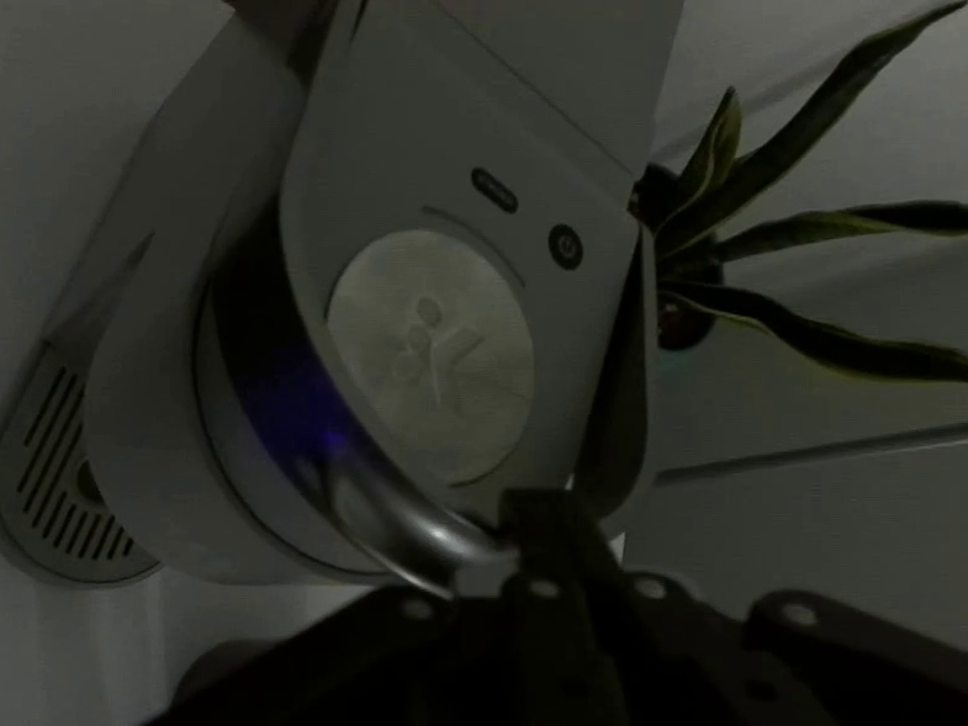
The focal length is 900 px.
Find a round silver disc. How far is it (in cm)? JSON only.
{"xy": [428, 328], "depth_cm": 22.3}
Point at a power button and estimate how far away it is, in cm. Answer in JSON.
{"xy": [565, 238], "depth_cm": 25.2}
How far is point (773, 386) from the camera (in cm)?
99.4
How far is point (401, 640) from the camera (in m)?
0.113
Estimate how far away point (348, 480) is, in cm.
18.6
